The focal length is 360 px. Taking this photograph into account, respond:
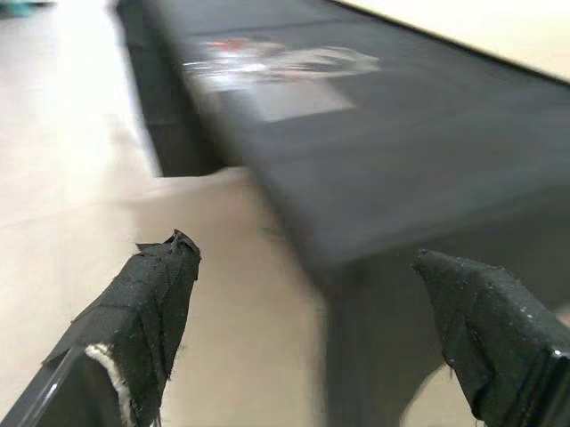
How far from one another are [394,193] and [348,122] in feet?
0.23

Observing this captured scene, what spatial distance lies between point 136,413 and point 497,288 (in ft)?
0.24

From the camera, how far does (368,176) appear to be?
191 mm

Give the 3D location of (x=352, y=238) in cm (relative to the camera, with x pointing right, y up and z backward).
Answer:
(2.8, -0.9, -15.8)

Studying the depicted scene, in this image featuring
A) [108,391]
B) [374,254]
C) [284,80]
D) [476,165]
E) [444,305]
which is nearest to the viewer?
[108,391]

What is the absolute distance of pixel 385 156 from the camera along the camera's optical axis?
8.03 inches

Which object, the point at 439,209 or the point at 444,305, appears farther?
the point at 439,209

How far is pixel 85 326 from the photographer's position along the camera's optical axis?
0.06 meters

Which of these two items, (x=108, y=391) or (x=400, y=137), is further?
(x=400, y=137)

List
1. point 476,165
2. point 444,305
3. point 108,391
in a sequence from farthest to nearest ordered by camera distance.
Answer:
point 476,165, point 444,305, point 108,391

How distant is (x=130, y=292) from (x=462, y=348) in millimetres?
72

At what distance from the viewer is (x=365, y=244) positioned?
14.6cm

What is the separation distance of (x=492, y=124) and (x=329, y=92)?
0.11 m

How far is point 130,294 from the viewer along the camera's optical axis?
0.226ft

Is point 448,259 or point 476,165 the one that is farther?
point 476,165

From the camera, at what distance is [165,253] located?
3.43 inches

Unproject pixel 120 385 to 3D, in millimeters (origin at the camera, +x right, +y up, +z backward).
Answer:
(-29, -29, -63)

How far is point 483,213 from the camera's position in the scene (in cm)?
17.4

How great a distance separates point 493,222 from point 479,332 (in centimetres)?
10.2

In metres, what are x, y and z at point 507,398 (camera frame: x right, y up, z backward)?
(0.040, -0.033, -0.067)

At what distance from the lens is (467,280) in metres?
0.08

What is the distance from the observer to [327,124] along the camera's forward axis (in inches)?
8.93

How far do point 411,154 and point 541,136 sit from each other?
0.09 m
